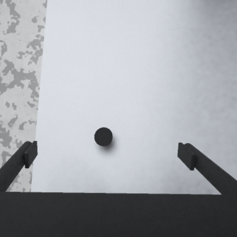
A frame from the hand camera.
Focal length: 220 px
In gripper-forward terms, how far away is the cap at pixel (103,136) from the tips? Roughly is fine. roughly 0.07 m
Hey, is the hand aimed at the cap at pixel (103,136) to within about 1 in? yes
